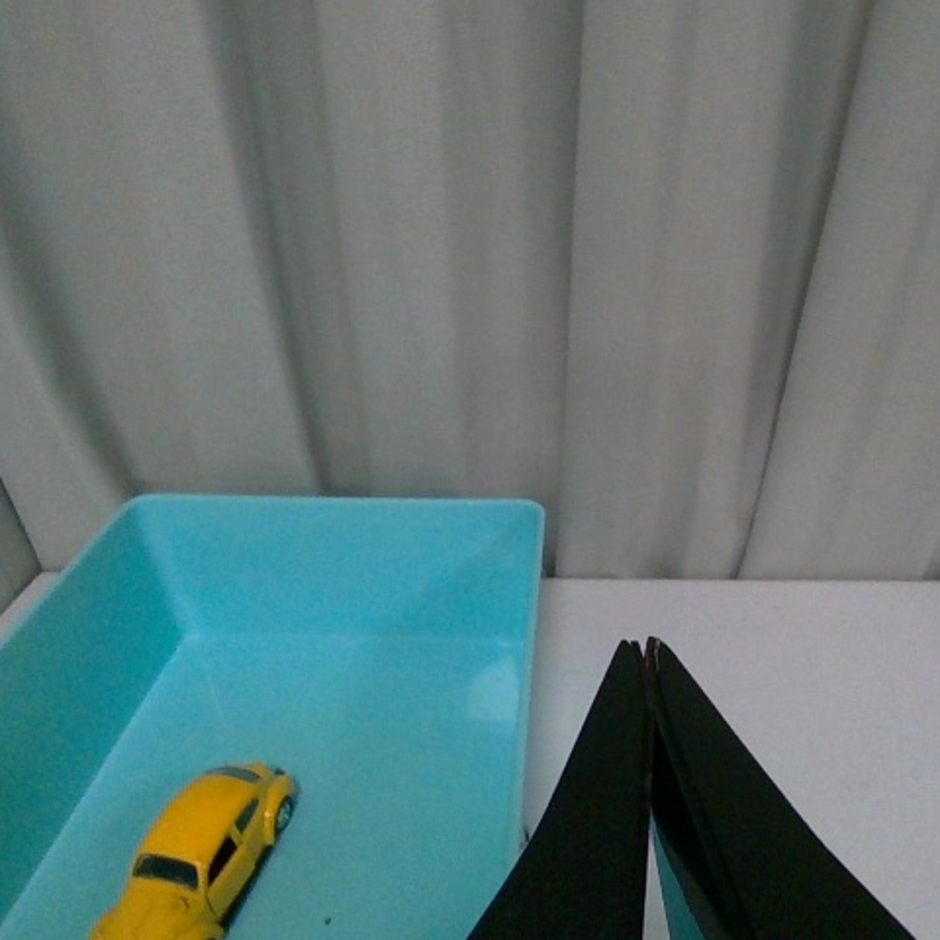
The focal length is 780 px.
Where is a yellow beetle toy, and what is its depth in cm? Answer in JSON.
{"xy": [196, 858], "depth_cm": 32.2}
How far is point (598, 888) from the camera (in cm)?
6.1
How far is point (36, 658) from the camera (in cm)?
37.2
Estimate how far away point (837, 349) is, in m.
0.43
